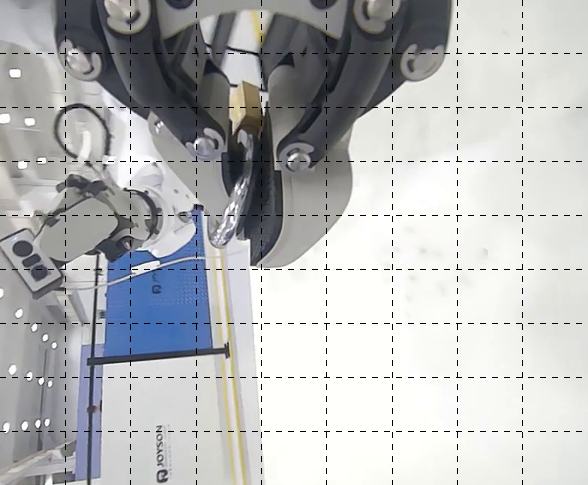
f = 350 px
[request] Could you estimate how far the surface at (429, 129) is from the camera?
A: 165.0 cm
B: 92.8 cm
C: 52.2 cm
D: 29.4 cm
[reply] D
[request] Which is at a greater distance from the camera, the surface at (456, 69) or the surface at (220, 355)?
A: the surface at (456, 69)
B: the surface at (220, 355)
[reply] B
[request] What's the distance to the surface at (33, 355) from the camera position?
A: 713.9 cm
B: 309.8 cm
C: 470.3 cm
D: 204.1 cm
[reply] A
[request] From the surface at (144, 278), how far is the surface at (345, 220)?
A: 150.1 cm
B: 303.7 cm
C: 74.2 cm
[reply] B
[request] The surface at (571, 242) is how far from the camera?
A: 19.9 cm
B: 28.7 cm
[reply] A
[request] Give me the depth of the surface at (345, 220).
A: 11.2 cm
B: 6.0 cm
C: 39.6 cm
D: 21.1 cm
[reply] C
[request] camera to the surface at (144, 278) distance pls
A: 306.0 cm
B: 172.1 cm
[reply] A
